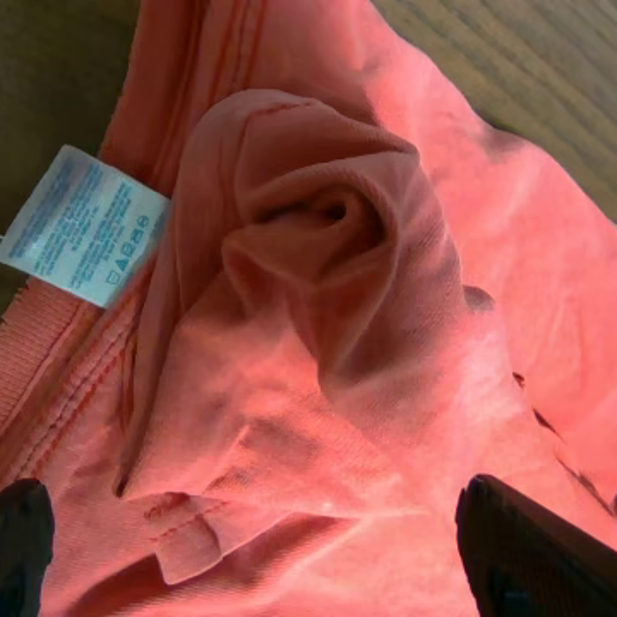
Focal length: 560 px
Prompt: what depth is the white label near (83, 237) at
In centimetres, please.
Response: 13.5

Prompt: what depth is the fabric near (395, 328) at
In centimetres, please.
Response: 12.9

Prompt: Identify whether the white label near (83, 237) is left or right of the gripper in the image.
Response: left

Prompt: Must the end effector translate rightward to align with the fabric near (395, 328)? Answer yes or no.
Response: Yes

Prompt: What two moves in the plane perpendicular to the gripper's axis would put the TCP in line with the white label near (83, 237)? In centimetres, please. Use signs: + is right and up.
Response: [-4.1, 2.9]

